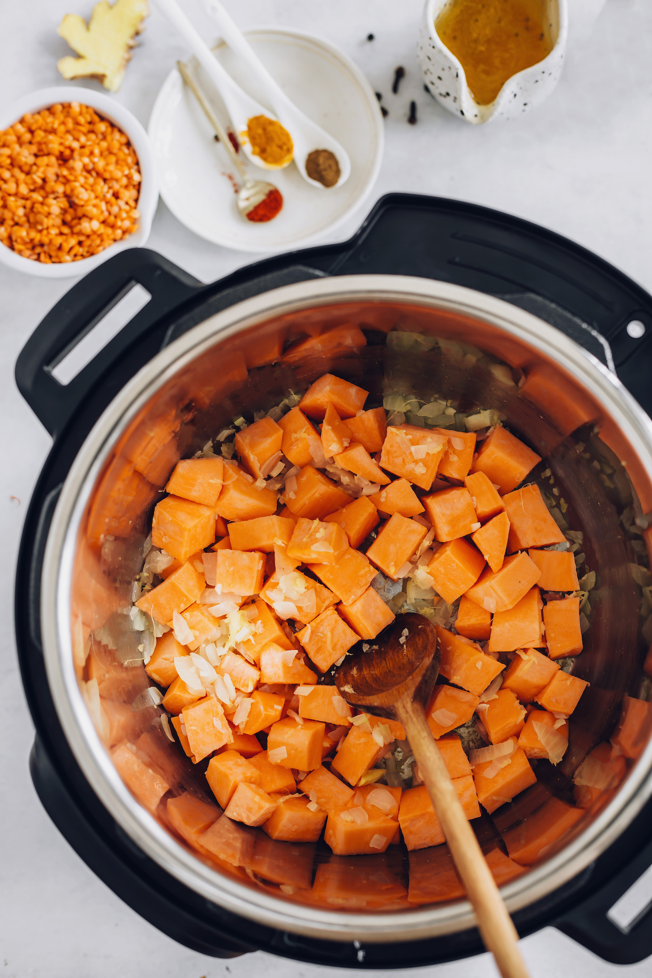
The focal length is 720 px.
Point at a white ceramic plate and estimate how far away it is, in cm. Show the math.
Position in the image: (213, 169)
Edges: (164, 200), (371, 89)
Apparent size = √((371 − 164)² + (200 − 89)²) = 235 px
True size ≈ 12.0 cm
Depth = focal length × true size / apparent size = 720 × 12.0 / 235 = 36.8 cm
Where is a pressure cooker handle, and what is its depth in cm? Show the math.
Position in the image: (86, 319)
Edges: (25, 399), (164, 258)
Apparent size = √((164 − 25)² + (399 − 258)²) = 198 px
True size ≈ 7.4 cm
Depth = focal length × true size / apparent size = 720 × 7.4 / 198 = 26.9 cm
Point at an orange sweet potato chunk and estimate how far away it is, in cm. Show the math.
Position in the image: (426, 815)
Edges: (402, 831), (474, 787)
Apparent size = √((474 − 402)² + (831 − 787)²) = 84 px
True size ≈ 3.6 cm
Depth = focal length × true size / apparent size = 720 × 3.6 / 84 = 30.9 cm
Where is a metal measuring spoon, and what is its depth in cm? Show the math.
Position in the image: (249, 186)
Edges: (179, 61), (275, 215)
Apparent size = √((275 − 179)² + (215 − 61)²) = 181 px
True size ≈ 9.3 cm
Depth = focal length × true size / apparent size = 720 × 9.3 / 181 = 37.0 cm
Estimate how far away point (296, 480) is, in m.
0.341
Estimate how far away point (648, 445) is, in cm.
26.5
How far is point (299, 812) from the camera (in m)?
0.311
